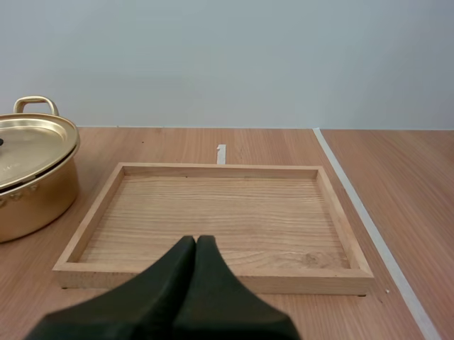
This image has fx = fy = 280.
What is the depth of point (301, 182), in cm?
34.2
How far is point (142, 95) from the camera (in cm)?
45.0
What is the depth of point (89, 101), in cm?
45.5
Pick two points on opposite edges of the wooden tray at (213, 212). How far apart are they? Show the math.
Real span ≈ 25.9 cm
Edge pixels: (80, 225), (352, 231)
Span in pixels = √((352 - 80)² + (231 - 225)²) = 272 px
